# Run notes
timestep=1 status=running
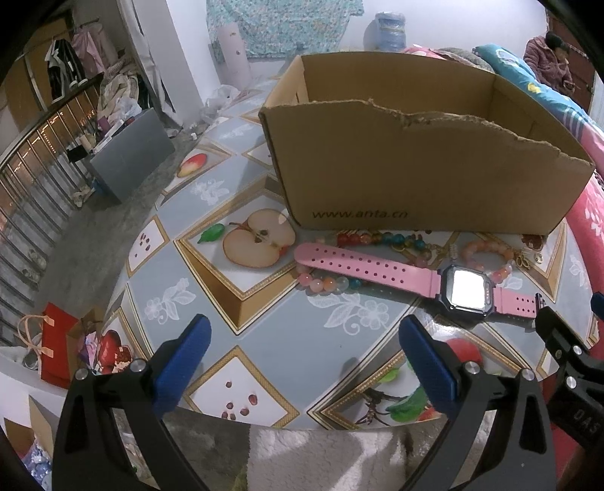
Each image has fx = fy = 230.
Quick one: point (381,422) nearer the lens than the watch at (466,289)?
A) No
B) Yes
B)
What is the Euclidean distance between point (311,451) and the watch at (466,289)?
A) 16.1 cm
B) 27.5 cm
A)
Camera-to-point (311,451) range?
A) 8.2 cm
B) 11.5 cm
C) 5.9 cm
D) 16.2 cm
B)
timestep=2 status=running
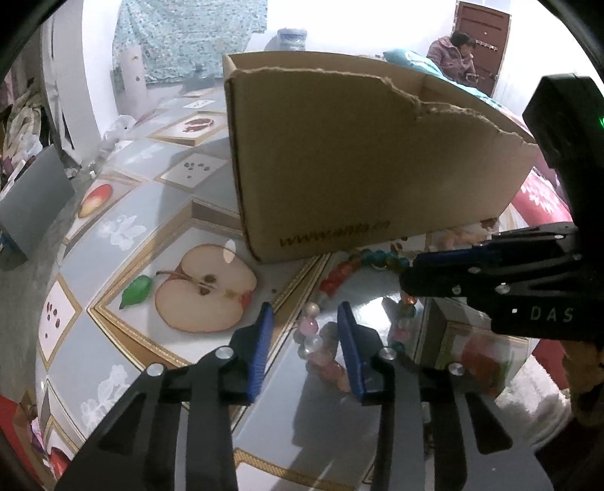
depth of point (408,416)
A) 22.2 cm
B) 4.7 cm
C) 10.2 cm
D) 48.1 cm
B)
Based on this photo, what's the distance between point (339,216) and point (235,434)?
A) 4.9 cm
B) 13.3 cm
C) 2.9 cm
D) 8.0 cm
B)
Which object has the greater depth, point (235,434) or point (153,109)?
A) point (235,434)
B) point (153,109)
B)
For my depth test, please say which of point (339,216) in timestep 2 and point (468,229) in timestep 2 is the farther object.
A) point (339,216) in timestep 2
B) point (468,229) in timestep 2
B)
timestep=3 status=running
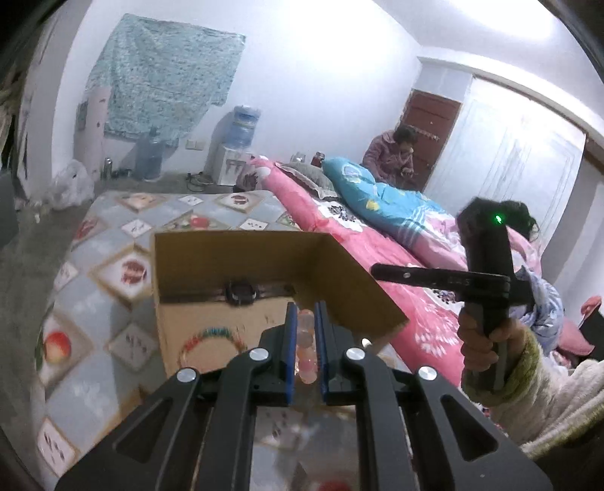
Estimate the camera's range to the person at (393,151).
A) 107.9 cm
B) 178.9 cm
B)
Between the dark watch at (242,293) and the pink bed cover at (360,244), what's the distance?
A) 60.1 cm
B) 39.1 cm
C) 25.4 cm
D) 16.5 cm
B)
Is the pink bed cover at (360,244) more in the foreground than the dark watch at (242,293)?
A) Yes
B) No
B)
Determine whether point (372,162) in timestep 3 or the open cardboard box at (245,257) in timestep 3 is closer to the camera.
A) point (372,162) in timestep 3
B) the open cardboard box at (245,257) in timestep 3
B)
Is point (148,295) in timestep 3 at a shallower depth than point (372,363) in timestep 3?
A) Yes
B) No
B)
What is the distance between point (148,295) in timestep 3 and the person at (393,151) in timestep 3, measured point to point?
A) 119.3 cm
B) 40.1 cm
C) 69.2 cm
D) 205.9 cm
D)
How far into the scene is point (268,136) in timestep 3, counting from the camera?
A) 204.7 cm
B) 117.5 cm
A)
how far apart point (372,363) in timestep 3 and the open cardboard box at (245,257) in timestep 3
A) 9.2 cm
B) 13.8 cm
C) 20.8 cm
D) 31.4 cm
D)
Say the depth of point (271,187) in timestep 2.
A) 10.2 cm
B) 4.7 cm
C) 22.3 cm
A)
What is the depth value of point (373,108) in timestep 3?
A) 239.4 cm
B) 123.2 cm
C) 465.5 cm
A)
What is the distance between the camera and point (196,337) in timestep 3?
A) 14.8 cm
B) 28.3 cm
B)
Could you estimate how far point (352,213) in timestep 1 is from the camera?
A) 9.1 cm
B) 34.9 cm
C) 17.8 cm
C)
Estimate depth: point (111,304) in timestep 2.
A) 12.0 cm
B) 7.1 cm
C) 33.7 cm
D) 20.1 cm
A)
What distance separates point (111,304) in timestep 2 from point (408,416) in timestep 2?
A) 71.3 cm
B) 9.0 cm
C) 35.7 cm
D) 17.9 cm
D)
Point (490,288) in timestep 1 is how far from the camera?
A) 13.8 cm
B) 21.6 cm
A)
